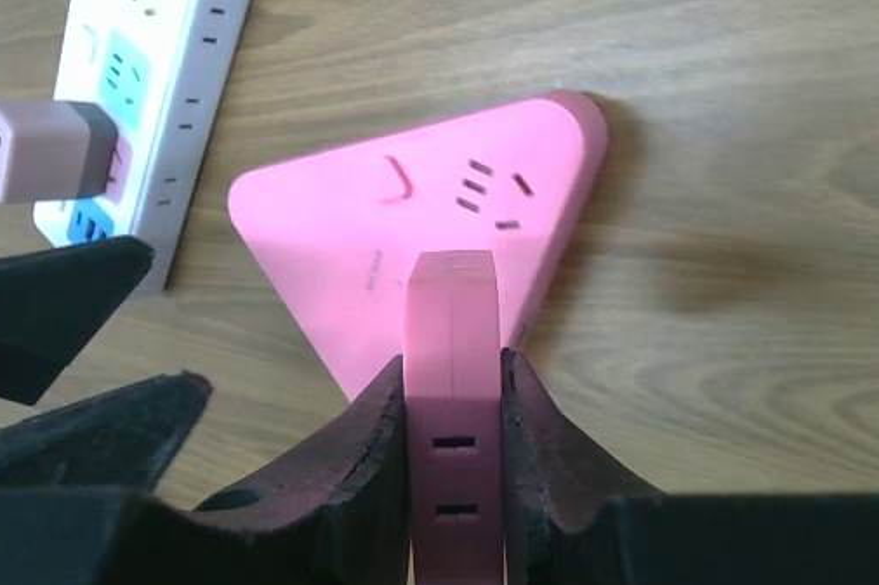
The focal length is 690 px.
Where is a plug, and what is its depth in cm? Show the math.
Pixel: (42, 150)
Edge pixels: (46, 99), (46, 198)
Apparent span = 198 - 99 = 99 px
Real span ~ 4.3 cm
Distance from the camera = focal length * real span / apparent span = 690 * 4.3 / 99 = 30.0 cm
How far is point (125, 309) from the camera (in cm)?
39.2
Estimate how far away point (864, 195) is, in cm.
18.3
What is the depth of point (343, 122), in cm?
27.6
